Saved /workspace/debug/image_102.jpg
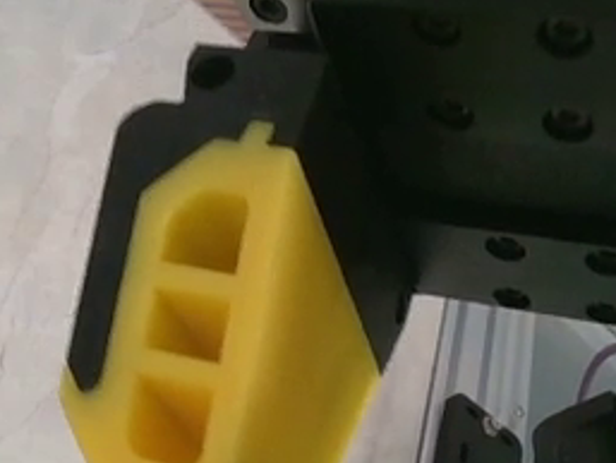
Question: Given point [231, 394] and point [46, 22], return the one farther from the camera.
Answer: point [46, 22]

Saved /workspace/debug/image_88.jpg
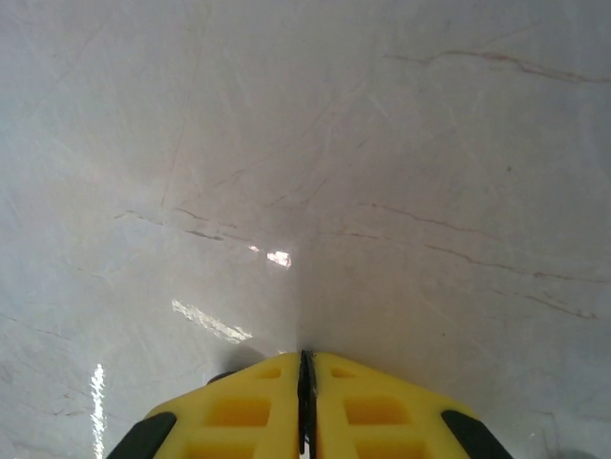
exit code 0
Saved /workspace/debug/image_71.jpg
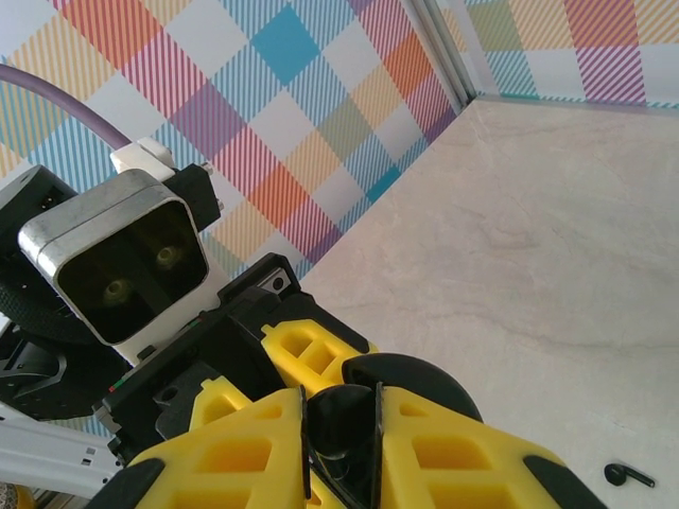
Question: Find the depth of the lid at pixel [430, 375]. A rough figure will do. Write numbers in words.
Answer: eleven centimetres

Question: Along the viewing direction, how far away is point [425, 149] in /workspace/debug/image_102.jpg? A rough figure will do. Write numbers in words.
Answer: fourteen centimetres

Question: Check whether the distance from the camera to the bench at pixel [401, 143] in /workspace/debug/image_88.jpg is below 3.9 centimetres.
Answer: nope

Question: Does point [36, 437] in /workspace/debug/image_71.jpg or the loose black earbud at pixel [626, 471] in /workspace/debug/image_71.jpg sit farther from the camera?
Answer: point [36, 437] in /workspace/debug/image_71.jpg

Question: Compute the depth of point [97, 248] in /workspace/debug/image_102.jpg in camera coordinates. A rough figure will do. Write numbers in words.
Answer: twelve centimetres

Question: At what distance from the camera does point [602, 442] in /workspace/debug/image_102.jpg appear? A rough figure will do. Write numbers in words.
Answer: forty-six centimetres

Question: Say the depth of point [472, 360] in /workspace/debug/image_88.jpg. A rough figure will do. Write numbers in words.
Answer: eight centimetres

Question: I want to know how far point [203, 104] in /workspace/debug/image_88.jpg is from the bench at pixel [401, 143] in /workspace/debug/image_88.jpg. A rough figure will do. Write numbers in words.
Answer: four centimetres

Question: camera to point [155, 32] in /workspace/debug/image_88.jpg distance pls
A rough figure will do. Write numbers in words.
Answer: seven centimetres

